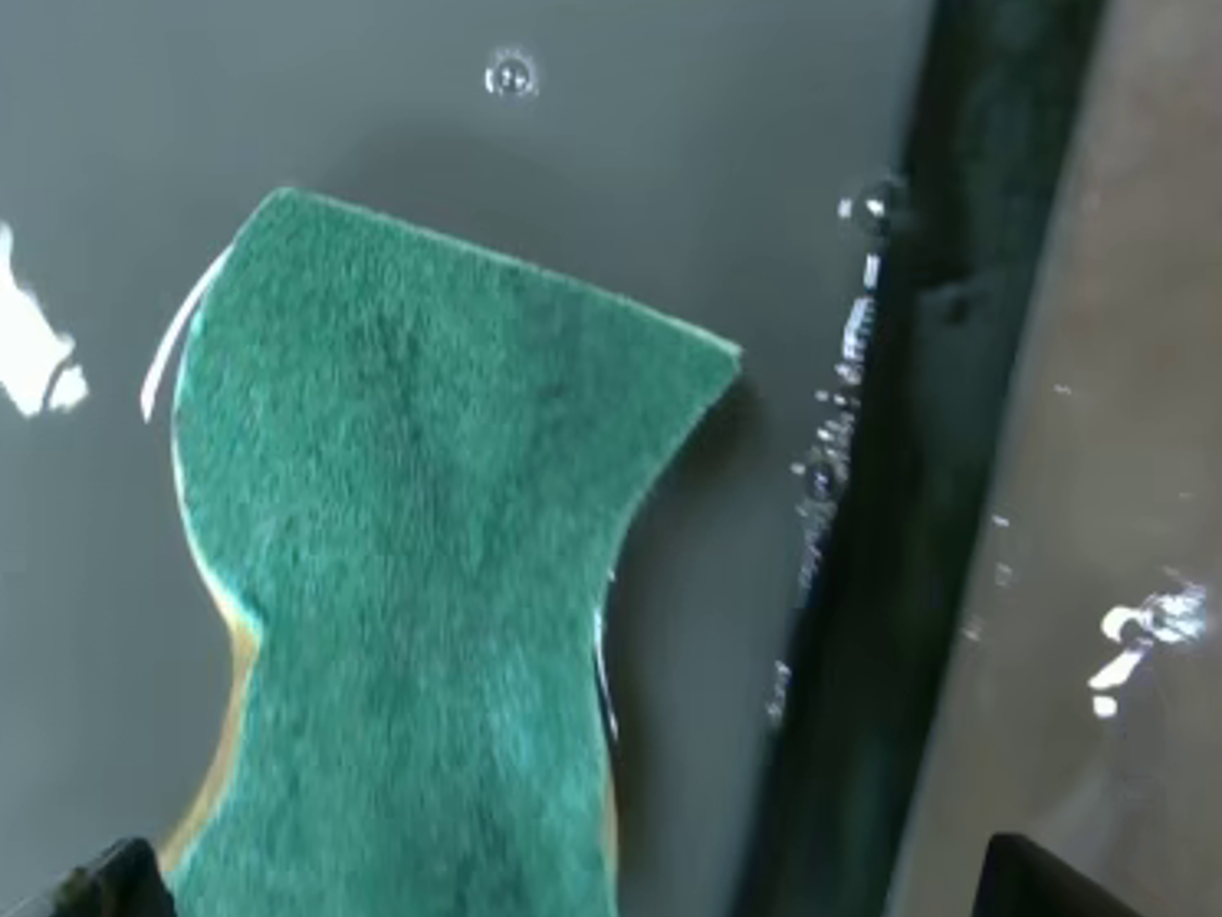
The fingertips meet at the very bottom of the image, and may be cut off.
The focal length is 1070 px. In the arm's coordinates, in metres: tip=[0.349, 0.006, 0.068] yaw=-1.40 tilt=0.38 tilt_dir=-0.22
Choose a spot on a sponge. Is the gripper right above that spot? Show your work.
Sponge: pixel (428, 612)
Going straight down, the gripper lands at: (516, 728)
Error right in the image: about -0.011 m
Error up in the image: about 0.016 m
Image right, in the arm's axes = (cos(yaw), sin(yaw)) = (cos(-1.40), sin(-1.40)) = (0.170, -0.985)
Image up, in the arm's axes = (-sin(yaw), cos(yaw)) = (0.985, 0.170)
Move = error right * image right + error up * image up = -0.011 * (0.170, -0.985) + 0.016 * (0.985, 0.170) = (0.014, 0.014) m
Target = tip + move = (0.349, 0.006) + (0.014, 0.014) = (0.363, 0.020) m
Length of the move = sqrt(0.014^2 + 0.014^2) = 0.01980 m
Lined up (within 0.02 m)? 0.01980 < 0.02, so yes
